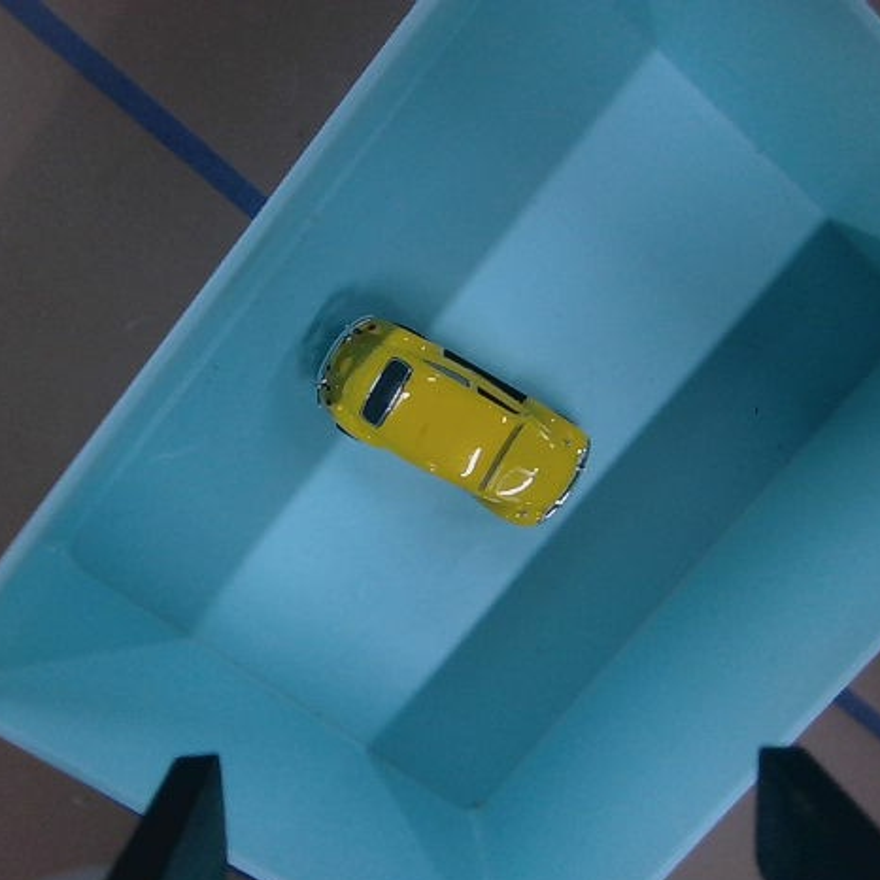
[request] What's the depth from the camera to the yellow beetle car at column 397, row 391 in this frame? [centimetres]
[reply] 31.5 cm
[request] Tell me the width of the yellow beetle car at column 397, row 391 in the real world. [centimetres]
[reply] 4.5 cm
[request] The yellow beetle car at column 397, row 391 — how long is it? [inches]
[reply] 4.2 in
